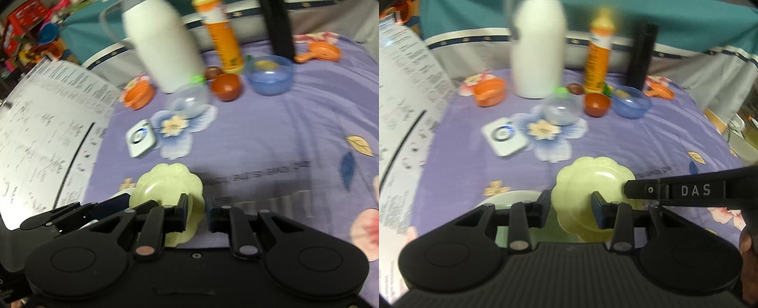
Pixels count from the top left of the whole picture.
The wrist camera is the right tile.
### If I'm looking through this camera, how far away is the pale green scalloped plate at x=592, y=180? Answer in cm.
Approximately 17.0 cm.

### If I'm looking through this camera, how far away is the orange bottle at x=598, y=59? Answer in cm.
Approximately 37.2 cm.

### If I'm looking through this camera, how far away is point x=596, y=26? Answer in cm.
Approximately 31.7 cm.

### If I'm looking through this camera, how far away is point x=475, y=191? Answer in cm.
Approximately 24.7 cm.

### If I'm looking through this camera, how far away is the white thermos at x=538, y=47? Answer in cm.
Approximately 33.4 cm.

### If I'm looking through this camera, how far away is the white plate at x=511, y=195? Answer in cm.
Approximately 23.1 cm.

